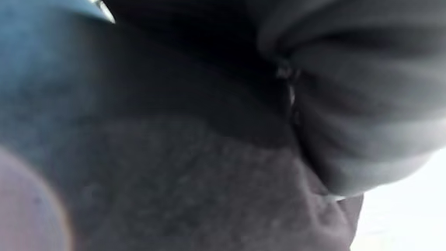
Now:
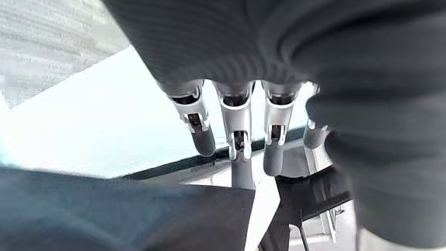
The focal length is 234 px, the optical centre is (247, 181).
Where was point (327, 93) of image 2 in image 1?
on the gripper
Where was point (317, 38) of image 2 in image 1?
on the gripper
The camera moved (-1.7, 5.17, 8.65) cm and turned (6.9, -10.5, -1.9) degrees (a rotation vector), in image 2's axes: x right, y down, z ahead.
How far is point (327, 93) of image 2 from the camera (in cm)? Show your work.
In image 1: it moves with the camera, so can't triangulate
Estimated depth ≈ 6.1 cm
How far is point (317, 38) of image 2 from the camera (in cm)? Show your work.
In image 1: it moves with the camera, so can't triangulate
Estimated depth ≈ 5.3 cm
